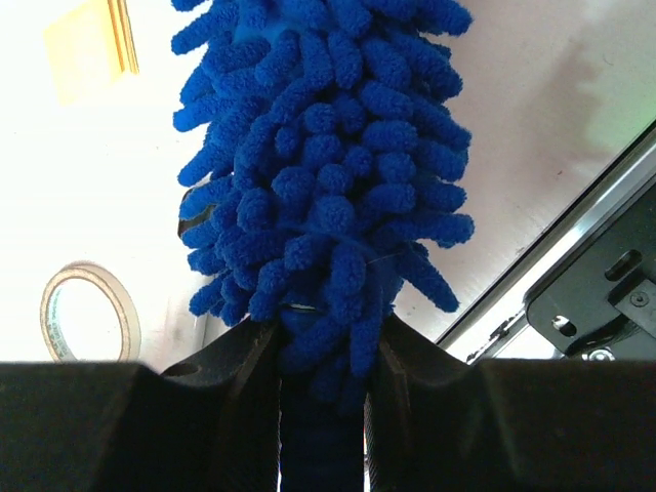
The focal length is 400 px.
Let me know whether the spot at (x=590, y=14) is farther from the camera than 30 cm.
No.
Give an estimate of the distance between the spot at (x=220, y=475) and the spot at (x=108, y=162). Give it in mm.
270
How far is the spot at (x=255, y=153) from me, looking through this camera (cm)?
10.2
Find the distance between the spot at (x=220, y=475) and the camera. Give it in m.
0.060
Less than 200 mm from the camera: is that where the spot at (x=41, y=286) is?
No.
